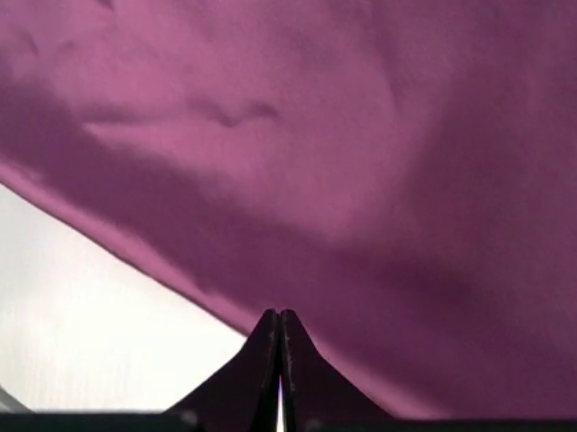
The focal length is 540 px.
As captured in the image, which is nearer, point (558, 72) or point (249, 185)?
point (558, 72)

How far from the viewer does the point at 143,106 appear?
19.8 centimetres

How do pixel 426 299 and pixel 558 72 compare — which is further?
pixel 426 299

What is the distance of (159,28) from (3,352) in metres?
0.198

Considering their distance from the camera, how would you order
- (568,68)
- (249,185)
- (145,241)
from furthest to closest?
(145,241) > (249,185) > (568,68)

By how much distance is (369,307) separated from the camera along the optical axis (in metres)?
0.172

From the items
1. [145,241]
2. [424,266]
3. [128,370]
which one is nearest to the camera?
[424,266]

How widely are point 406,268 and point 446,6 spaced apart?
0.074 metres

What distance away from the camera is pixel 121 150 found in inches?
8.15

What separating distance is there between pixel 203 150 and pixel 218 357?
81 mm

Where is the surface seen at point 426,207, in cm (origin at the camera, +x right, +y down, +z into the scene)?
(4.0, -0.2, 15.8)

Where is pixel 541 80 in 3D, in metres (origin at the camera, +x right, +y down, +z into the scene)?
(0.063, -0.034, 0.137)

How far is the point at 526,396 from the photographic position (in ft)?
0.510

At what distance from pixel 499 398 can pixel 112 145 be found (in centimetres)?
16.3

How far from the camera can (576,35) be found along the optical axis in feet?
0.434

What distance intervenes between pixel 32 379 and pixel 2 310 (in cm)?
3.9

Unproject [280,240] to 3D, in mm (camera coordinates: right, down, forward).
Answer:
(-3, 8, 183)

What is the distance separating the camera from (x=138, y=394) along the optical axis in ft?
0.784

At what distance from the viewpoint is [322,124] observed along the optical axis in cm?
16.8

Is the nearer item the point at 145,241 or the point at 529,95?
the point at 529,95

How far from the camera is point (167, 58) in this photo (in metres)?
0.189

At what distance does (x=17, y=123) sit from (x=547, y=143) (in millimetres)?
202

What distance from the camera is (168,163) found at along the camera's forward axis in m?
0.199
